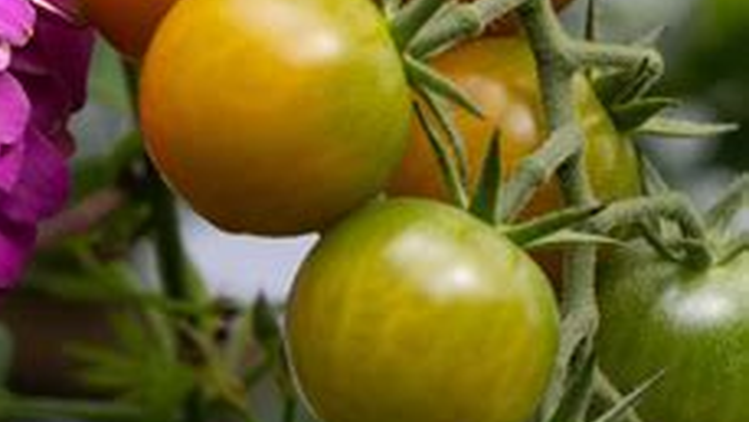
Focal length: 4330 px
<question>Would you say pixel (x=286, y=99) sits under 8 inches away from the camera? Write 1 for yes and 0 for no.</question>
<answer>0</answer>
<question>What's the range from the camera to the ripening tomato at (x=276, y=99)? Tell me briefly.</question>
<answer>17.7 inches, roughly.</answer>
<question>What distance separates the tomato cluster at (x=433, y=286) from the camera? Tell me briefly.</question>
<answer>Its depth is about 17.4 inches.</answer>
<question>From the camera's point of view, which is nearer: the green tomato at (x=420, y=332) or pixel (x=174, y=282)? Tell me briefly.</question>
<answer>The green tomato at (x=420, y=332), it seems.</answer>
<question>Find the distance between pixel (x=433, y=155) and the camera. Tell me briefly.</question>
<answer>Looks like 18.5 inches.</answer>
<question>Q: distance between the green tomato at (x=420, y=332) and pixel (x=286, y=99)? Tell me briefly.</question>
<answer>1.1 inches or so.</answer>
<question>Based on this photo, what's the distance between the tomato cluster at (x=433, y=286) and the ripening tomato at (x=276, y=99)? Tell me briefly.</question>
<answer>The distance is about 1.0 inches.</answer>
